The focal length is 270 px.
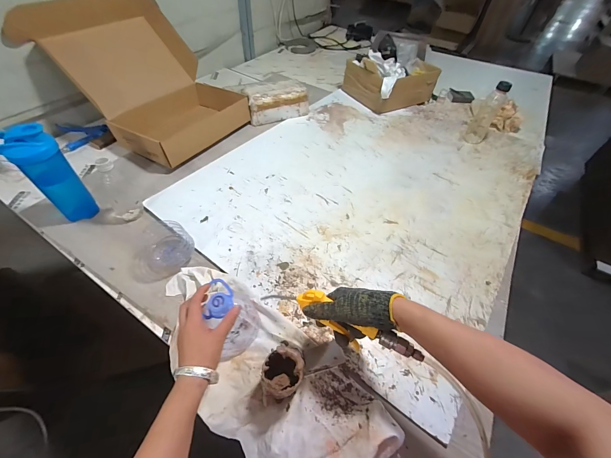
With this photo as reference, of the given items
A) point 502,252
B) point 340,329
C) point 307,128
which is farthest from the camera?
point 307,128

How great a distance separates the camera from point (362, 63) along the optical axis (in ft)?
3.641

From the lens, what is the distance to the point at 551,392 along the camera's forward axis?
24.8 centimetres

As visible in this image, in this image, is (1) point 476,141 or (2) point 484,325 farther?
(1) point 476,141

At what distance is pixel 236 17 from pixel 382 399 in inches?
62.76

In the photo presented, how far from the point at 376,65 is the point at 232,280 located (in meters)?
1.001

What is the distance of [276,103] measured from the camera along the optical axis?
0.991m

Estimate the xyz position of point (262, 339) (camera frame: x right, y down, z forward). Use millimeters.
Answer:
(-82, 207, 513)

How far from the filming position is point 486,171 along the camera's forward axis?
2.948 feet

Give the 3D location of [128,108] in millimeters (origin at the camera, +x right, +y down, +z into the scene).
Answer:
(-572, -388, 882)

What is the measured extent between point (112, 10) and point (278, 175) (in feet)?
2.442

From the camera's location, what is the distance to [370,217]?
0.735 m

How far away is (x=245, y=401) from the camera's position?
0.452 metres

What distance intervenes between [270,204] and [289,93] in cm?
49.2

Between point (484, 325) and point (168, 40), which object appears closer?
point (484, 325)

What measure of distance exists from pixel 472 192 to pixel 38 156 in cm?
108.2

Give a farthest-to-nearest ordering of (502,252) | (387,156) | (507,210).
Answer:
(387,156) > (507,210) > (502,252)

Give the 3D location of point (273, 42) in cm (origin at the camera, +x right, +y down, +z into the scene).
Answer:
(-18.7, -108.5, 158.8)

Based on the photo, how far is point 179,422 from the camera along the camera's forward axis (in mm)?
331

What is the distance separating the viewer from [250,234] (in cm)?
67.4

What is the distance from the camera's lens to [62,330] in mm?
1187

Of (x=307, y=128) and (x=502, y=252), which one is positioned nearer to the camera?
(x=502, y=252)

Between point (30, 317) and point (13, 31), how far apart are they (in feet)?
3.293
